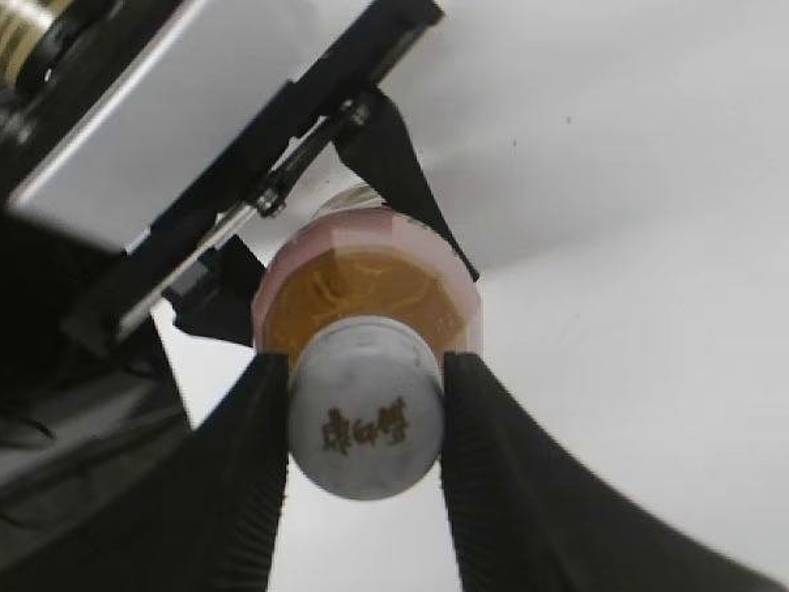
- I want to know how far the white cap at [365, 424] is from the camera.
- The white cap at [365, 424] sits about 0.107m away.
